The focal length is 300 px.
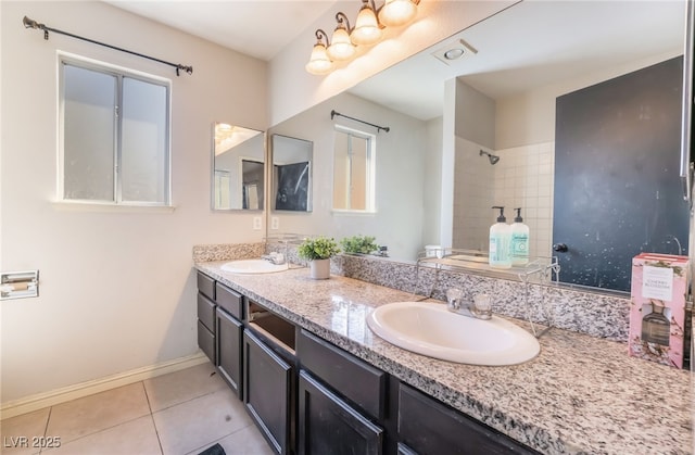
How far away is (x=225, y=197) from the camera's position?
229cm

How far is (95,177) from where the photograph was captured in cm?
187

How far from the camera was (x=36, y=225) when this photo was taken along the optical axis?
164 cm

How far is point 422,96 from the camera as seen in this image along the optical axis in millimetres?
1408

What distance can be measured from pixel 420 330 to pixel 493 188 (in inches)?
23.5

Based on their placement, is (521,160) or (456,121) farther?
(456,121)

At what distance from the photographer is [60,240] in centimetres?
171

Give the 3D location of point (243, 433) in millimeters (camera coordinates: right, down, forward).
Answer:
(-548, 1090, 1562)

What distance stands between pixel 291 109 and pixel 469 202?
1545mm

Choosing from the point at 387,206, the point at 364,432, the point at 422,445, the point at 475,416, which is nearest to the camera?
the point at 475,416

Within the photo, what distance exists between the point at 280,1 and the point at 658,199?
2010mm

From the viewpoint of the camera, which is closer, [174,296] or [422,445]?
[422,445]

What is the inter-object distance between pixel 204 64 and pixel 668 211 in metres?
2.62

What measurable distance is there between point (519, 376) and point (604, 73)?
0.90 metres

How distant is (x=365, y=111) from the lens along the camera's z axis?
5.64 ft

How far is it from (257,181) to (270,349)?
154cm

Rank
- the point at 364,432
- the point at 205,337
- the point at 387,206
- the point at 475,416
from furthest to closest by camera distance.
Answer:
1. the point at 205,337
2. the point at 387,206
3. the point at 364,432
4. the point at 475,416

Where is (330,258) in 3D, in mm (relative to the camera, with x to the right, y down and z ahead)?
(-101, 188, 1765)

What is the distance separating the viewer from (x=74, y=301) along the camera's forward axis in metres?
1.78

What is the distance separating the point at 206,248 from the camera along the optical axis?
221 cm

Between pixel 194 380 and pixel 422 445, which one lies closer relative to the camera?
pixel 422 445

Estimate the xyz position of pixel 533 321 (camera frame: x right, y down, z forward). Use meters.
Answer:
(0.61, 0.31, 0.97)

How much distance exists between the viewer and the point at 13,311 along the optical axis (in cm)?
161
